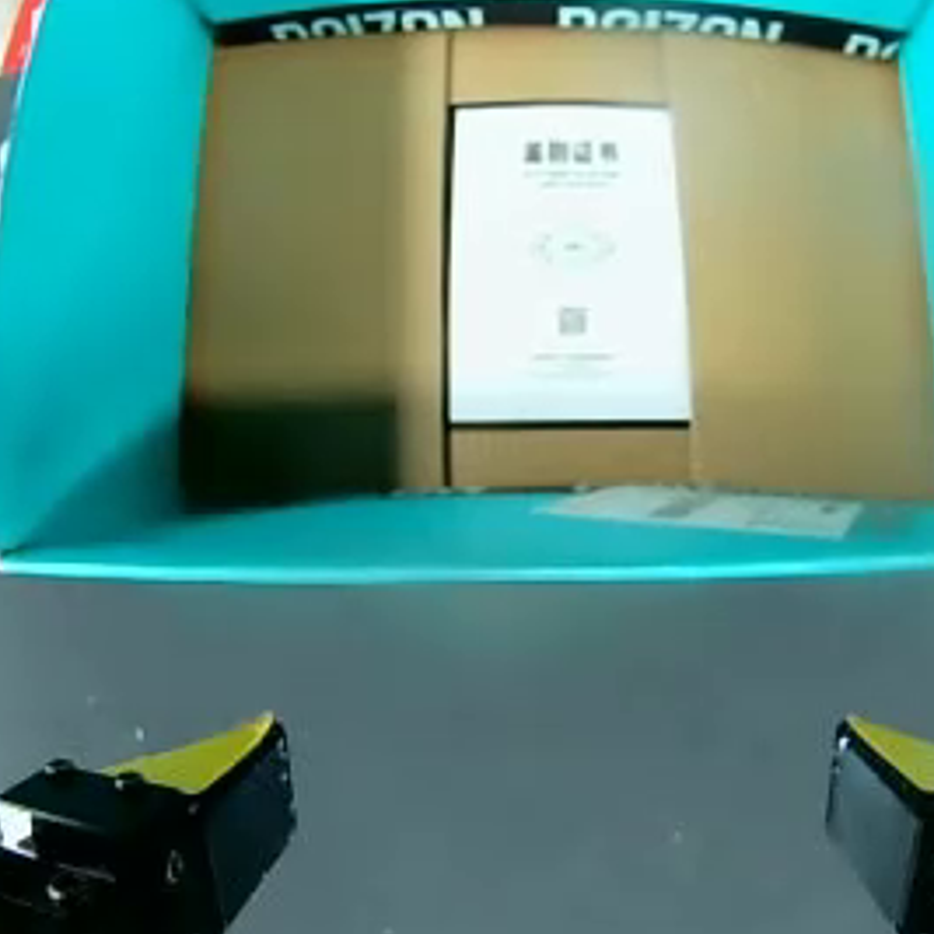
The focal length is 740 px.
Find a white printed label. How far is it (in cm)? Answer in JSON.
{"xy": [564, 264], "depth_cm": 34.5}
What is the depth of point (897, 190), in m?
0.343
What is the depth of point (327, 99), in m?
0.339
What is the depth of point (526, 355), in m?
0.345
